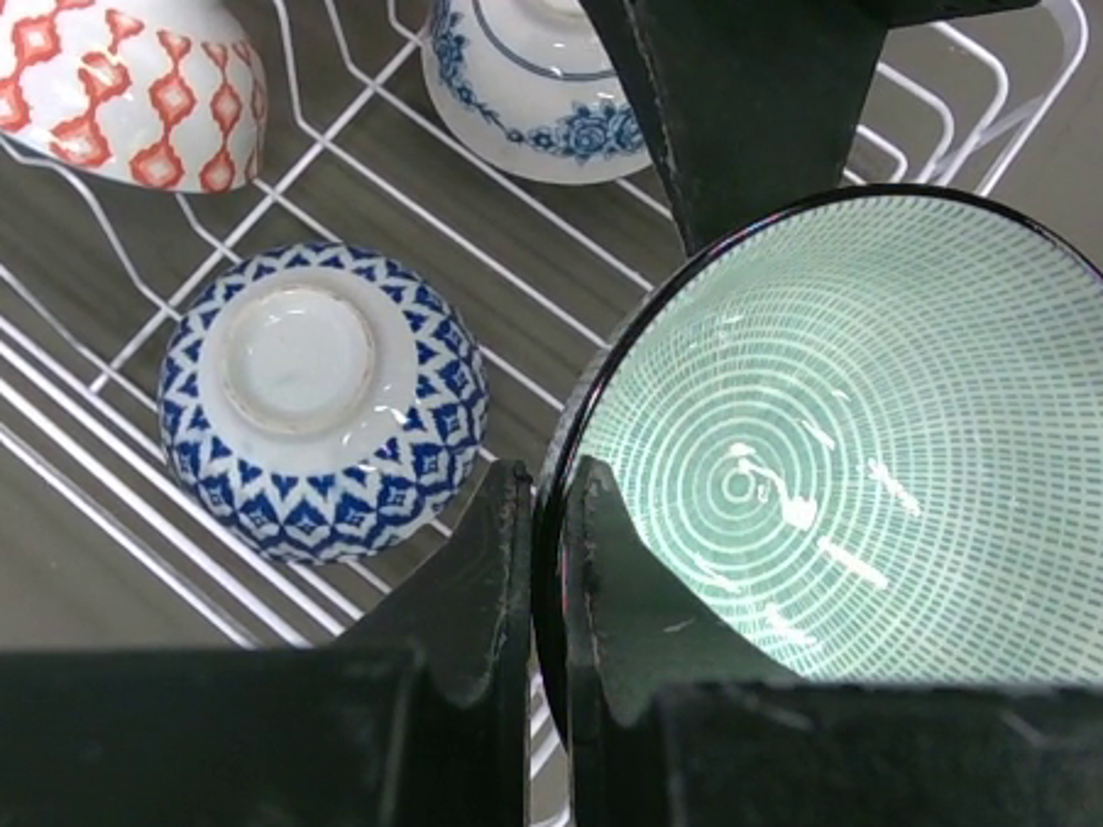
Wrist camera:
With the blue floral bowl at (x=324, y=397) as the goal, is the required motion of the rack at (x=30, y=285) to the left or to the right in the image? Answer in JSON.
Answer: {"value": "right"}
left or right: which way does the pale green bowl at (x=884, y=422) go to reach the rack at (x=30, y=285)? Answer in JSON.
Answer: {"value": "left"}
Is the blue floral bowl at (x=324, y=397) narrow enough to fit between fingers with a 0.3 m opening? Answer in JSON.
Answer: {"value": true}
Down or up in the picture: which way must the rack at (x=30, y=285) go to end up at the pale green bowl at (x=884, y=422)? Answer in JSON.
Answer: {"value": "down"}
